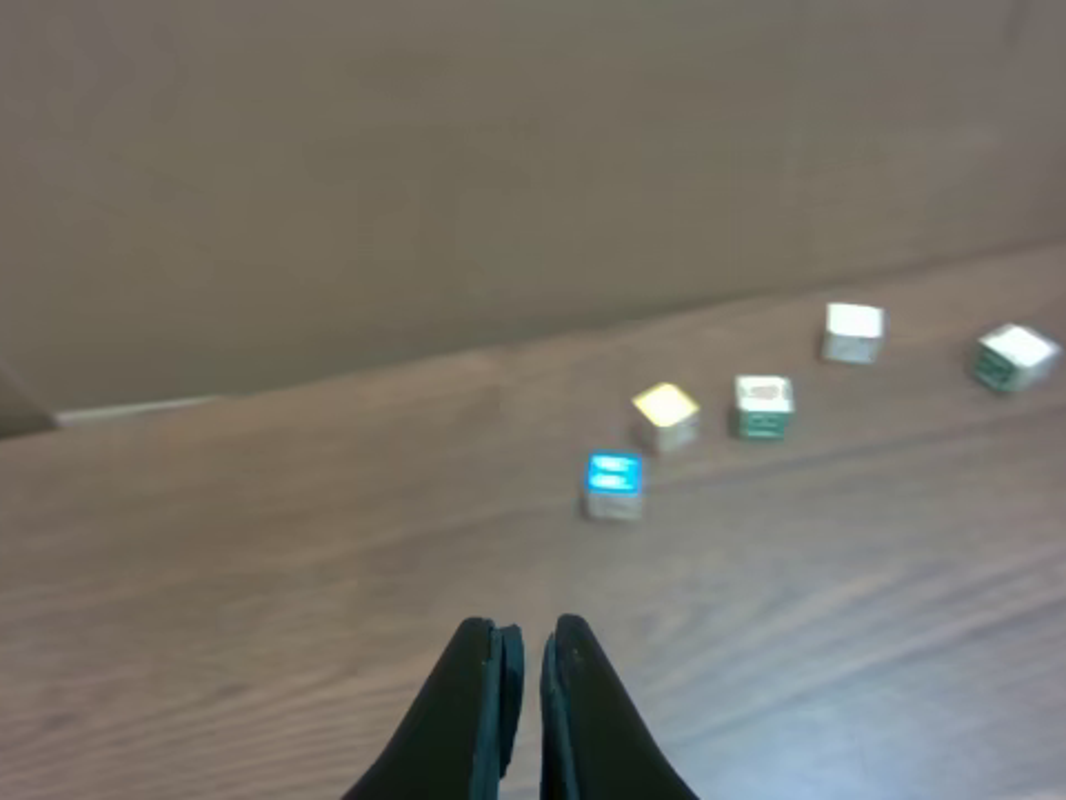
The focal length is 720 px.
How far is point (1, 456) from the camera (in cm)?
59.9
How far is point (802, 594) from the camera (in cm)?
41.7
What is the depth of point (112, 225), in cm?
52.9
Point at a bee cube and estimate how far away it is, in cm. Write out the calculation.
Position in the image: (1016, 358)
Edges: (979, 343), (1044, 376)
Apparent size = sqrt((1044 - 979)**2 + (376 - 343)**2) = 73 px
Physical size ~ 4.8 cm
Depth = focal length * physical size / apparent size = 720 * 4.8 / 73 = 47.3 cm
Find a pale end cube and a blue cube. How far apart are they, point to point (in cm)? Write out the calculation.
Pale end cube: at (851, 321), depth ~ 51.4 cm
Blue cube: at (616, 467), depth ~ 45.8 cm
Difference in the image plane ~ 20.4 cm
Depth difference = 51.4 - 45.8 = 5.6 cm
Distance = sqrt(difference in the image plane**2 + depth difference**2) = sqrt(20.4**2 + 5.6**2) = 21.2 cm
